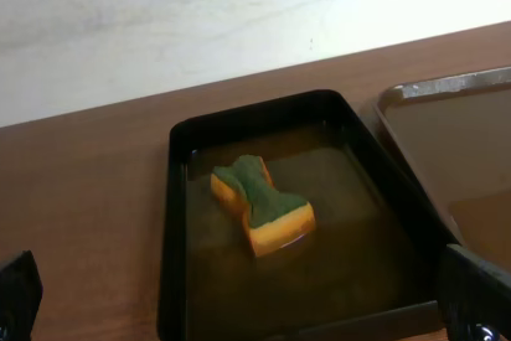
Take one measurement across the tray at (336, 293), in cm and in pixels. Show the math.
True size ≈ 20.6 cm
Edge pixels: (165, 219), (438, 219)
Size in pixels = 438 - 165 = 273 px
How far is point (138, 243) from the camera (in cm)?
35.5
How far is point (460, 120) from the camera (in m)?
0.41
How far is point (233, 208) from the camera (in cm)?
35.5
